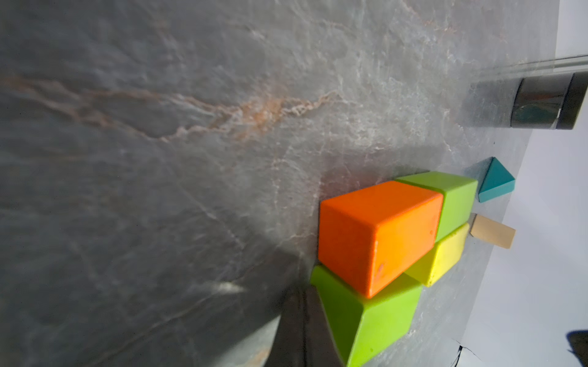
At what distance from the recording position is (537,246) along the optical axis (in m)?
0.474

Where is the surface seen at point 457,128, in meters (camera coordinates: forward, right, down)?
(0.178, 0.139, -0.043)

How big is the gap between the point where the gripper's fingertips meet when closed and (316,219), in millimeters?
35

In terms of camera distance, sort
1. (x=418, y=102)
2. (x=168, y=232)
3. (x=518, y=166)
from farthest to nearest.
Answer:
(x=518, y=166)
(x=418, y=102)
(x=168, y=232)

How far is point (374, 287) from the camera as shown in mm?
80

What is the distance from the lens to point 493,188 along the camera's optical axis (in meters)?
0.271

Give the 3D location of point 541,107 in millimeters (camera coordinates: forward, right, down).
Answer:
(275, 327, -92)

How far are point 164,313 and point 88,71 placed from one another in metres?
0.063

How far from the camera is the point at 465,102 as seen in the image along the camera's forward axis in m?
0.178

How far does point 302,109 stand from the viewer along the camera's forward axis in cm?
7.8

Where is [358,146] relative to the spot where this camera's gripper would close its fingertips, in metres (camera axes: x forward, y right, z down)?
(0.007, 0.031, -0.067)

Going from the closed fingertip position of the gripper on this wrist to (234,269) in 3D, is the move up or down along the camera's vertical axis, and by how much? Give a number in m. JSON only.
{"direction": "up", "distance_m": 0.020}

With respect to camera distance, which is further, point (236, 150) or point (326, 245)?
point (326, 245)

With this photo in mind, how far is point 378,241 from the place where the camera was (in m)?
0.075

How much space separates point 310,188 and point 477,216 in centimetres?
33.3

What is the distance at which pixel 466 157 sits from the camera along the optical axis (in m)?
0.212

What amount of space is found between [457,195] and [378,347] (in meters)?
0.087

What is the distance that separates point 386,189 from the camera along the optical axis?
0.108 metres

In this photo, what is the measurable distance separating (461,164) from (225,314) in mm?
242

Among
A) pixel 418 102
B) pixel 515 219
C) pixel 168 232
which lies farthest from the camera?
pixel 515 219

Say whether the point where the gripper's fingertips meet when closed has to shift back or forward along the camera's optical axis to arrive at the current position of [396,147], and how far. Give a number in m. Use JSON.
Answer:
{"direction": "forward", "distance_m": 0.029}

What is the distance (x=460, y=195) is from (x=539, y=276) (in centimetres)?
60.6

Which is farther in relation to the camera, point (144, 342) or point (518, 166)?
point (518, 166)

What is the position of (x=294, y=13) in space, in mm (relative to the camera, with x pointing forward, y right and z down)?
(68, -1, -52)

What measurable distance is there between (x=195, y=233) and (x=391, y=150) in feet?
0.358

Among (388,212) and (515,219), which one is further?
(515,219)

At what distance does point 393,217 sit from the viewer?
7.9cm
